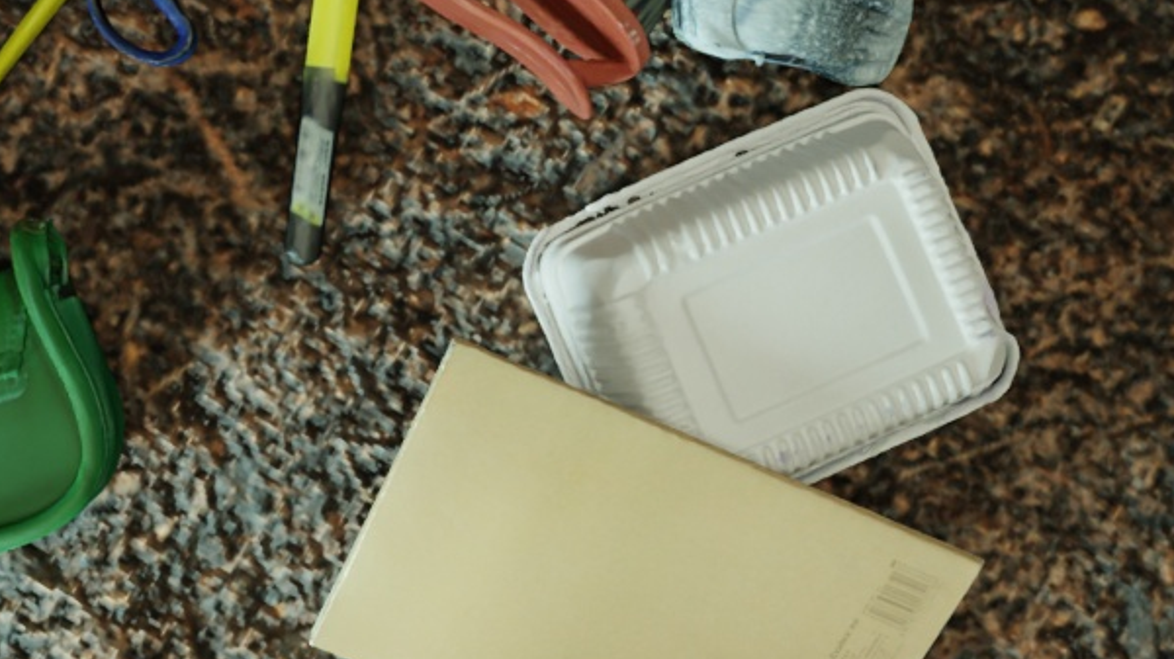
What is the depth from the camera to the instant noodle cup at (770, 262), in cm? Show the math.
Edge pixels: (562, 377), (954, 205)
Real span across the line of sight ≈ 16.7 cm
Span in the image = √((954 - 562)² + (377 - 205)²) = 428 px
Focal length ≈ 1800 px
Distance = focal length · real span / span in the image = 1800 · 16.7 / 428 = 70.2 cm
